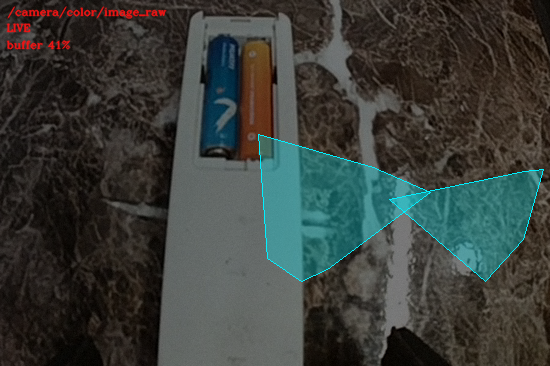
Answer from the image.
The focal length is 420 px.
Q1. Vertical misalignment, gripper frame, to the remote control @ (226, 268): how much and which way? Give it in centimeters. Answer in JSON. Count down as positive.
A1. {"down_cm": -1.6}

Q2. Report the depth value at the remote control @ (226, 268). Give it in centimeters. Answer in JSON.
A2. {"result_cm": 10.0}

